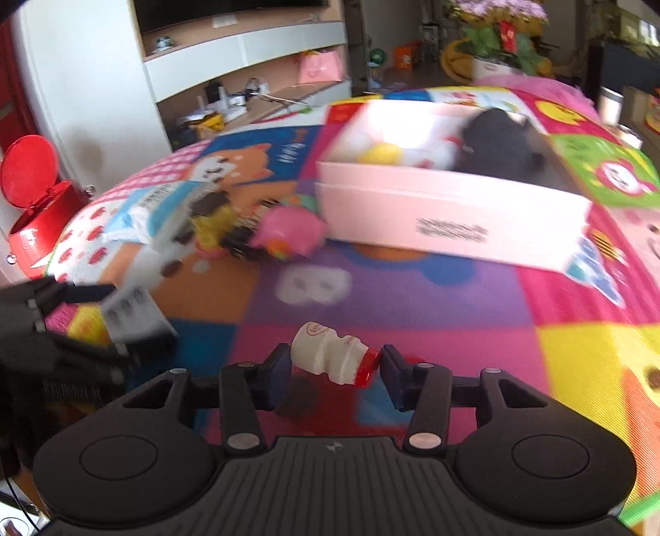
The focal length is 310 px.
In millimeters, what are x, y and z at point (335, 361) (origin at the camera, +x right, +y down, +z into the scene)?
(0, 34, 123)

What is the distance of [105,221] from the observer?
33.1cm

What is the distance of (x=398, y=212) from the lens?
0.205 metres

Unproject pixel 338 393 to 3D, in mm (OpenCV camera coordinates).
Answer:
(2, 62, 157)

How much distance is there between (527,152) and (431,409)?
257 mm

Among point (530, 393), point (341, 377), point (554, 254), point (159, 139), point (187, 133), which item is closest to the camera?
point (530, 393)

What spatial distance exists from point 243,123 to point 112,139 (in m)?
0.715

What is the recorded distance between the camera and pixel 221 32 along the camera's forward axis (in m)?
1.142

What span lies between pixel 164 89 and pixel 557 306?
53.73 inches

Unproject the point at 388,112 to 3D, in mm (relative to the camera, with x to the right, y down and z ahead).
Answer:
(62, -192, 316)

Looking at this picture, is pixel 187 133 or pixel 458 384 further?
pixel 187 133

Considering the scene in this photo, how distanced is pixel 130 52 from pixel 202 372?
121.8cm

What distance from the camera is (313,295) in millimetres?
207

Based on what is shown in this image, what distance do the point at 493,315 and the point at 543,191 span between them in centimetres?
8.7

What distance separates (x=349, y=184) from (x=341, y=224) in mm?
35

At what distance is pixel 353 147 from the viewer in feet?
0.870

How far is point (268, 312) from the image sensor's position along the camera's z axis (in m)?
0.202

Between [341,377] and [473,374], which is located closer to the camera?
[341,377]

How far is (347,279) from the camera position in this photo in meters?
0.214

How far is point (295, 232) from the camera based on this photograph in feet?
0.664

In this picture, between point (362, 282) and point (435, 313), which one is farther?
point (362, 282)

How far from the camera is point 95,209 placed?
1.189 ft

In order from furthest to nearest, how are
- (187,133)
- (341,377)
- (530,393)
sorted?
(187,133) → (341,377) → (530,393)
